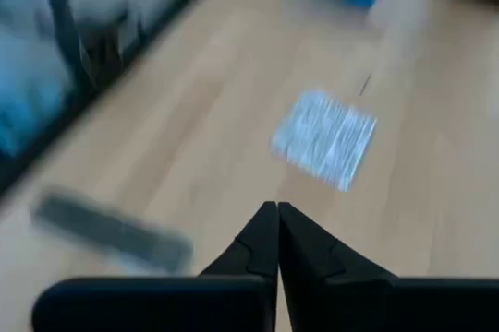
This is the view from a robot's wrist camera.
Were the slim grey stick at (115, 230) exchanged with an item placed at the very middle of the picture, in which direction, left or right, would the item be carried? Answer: Left.
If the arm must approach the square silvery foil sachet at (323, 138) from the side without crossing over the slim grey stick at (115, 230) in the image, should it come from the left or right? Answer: Right.
